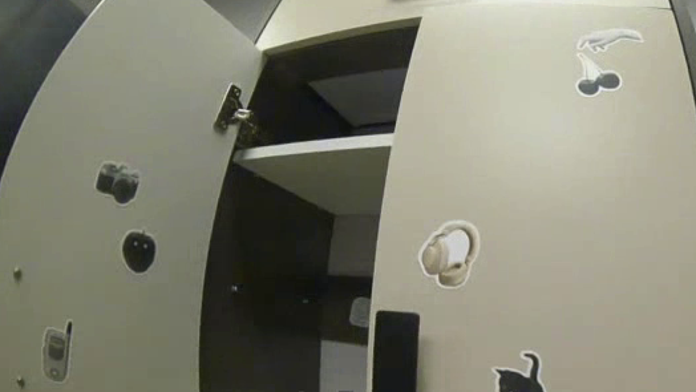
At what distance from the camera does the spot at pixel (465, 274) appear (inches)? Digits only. 11
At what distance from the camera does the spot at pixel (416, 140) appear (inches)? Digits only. 14
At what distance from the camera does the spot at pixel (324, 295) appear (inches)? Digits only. 27
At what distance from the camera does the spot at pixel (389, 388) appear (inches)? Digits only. 10
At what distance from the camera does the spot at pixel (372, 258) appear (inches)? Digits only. 26
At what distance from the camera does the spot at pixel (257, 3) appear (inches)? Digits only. 82
